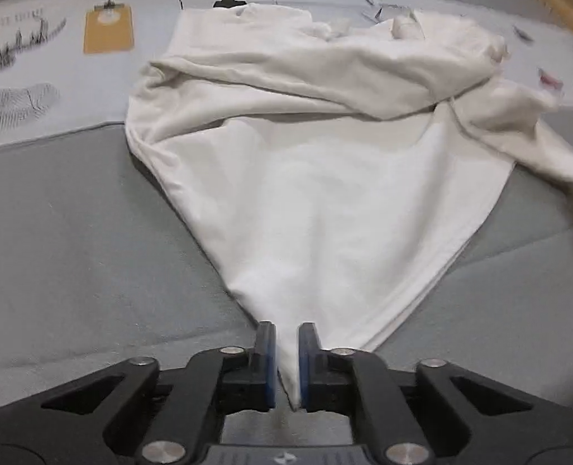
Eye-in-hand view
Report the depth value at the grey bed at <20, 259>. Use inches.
10.0 in
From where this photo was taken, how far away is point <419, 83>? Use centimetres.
40.6 cm
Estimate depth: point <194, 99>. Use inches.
14.0 in
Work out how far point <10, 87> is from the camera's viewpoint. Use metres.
0.341 m
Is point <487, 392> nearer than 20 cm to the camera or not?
yes
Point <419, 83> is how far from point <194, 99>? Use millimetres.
232 mm
